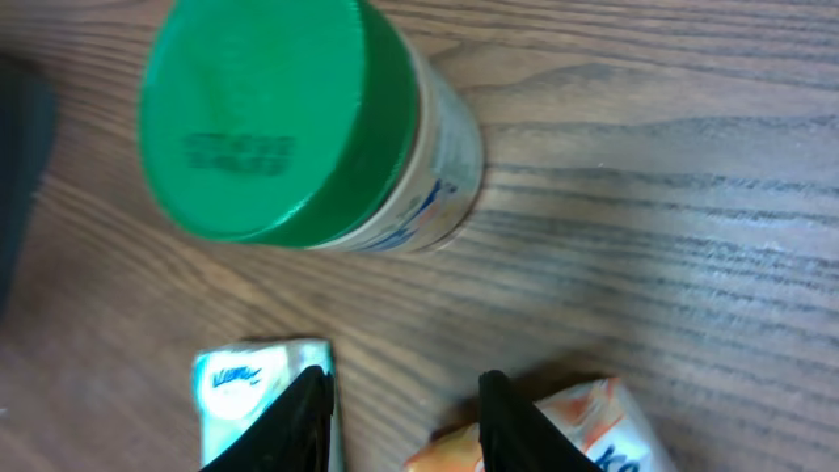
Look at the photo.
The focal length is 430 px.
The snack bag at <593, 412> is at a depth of 13 centimetres.
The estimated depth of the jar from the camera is 8 centimetres.
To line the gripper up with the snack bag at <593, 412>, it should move 5 centimetres to the right and 3 centimetres down.
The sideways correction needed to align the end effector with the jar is 2 centimetres to the left.
